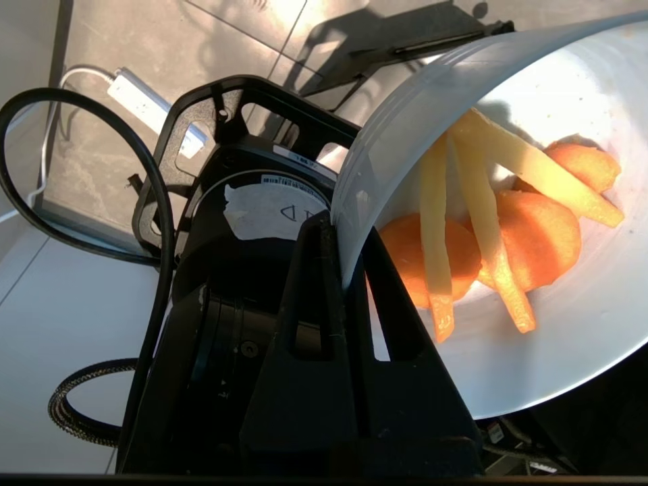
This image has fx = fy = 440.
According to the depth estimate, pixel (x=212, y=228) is 7.9 inches from the camera.
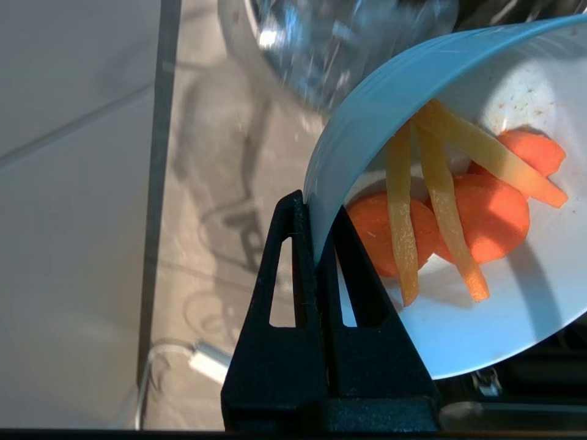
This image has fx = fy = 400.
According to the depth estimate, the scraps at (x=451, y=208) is 5.6 inches from the camera.
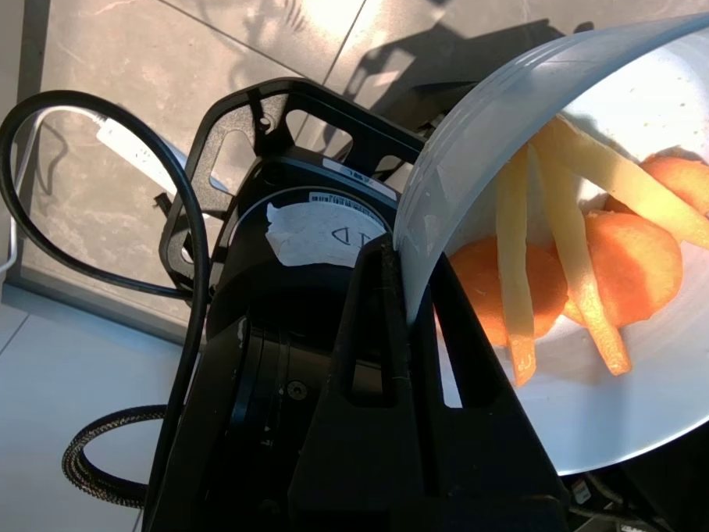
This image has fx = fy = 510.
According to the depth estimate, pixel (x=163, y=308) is 42.6 inches from the camera.
